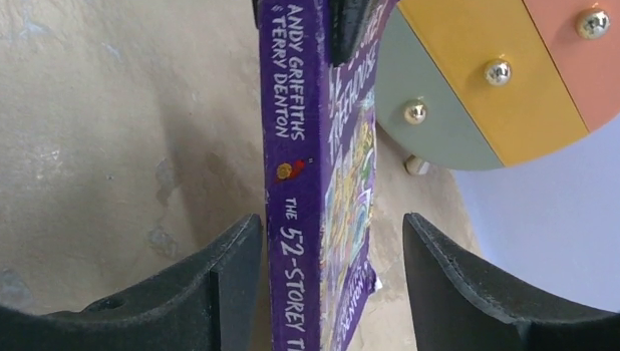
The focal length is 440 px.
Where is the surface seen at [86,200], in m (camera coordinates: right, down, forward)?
(-0.101, 0.011, 0.203)

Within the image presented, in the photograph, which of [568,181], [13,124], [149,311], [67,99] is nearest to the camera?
[149,311]

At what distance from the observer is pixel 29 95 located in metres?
0.201

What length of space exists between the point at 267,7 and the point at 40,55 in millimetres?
146

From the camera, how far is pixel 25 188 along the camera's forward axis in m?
0.186

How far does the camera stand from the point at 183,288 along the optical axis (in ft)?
0.277

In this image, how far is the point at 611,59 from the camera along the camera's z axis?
1.066 ft

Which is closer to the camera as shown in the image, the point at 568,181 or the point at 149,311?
the point at 149,311

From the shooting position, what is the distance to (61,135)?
0.672ft

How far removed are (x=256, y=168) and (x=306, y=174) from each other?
16.1cm

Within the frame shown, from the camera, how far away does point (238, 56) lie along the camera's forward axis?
32.5 cm

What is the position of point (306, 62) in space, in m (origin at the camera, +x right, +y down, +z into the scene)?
(-0.001, -0.032, 0.125)

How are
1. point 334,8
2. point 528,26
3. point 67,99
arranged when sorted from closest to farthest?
point 334,8 → point 67,99 → point 528,26

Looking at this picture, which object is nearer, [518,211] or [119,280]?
[119,280]

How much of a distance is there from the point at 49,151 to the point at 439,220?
1.328ft

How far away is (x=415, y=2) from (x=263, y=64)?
24.8 centimetres

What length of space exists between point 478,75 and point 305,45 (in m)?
0.279

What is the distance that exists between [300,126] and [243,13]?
25.0 centimetres

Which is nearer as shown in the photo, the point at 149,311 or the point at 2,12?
the point at 149,311

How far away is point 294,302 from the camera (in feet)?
0.514

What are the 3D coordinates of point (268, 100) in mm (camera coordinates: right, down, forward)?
(-12, -22, 131)

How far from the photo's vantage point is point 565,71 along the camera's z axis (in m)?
0.339

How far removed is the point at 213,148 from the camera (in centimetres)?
27.2
